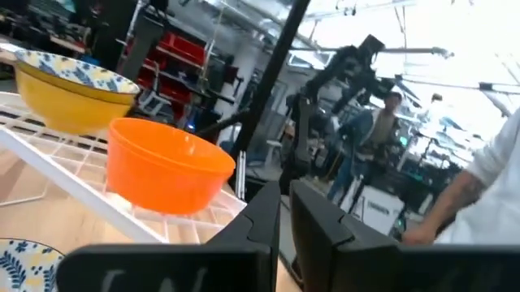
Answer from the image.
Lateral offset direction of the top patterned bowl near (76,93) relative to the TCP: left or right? Left.
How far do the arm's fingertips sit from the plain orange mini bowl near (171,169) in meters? 0.120 m.
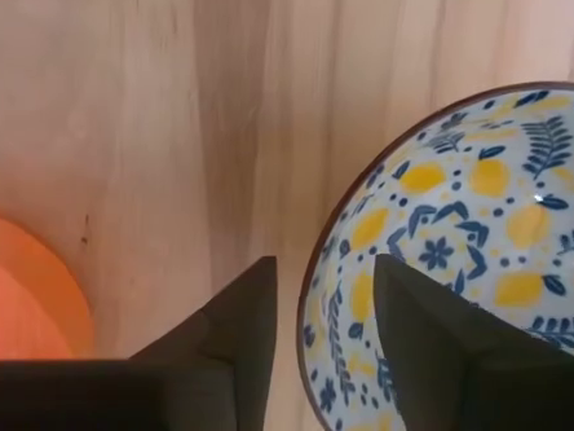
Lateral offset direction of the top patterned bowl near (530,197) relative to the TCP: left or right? Right.
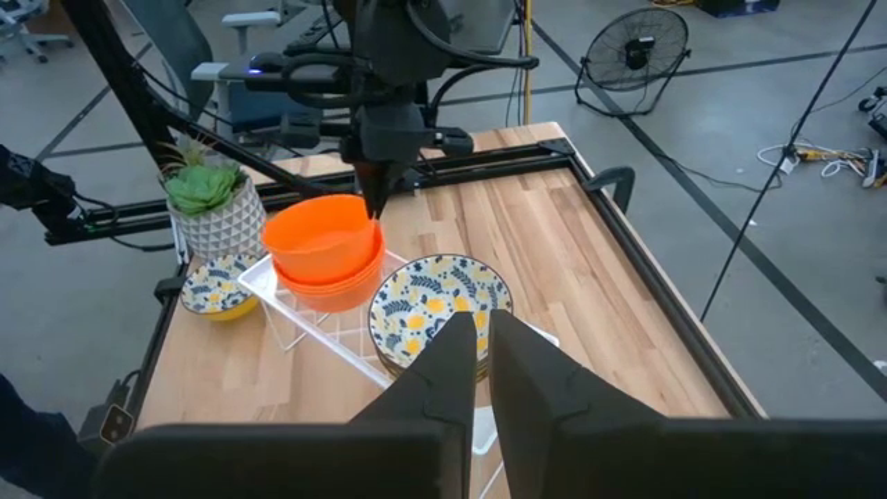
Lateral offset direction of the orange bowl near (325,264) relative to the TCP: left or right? Left.
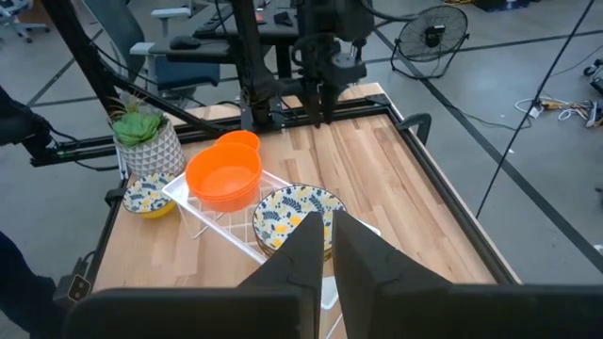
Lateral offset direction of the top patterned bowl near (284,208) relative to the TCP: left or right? Left.
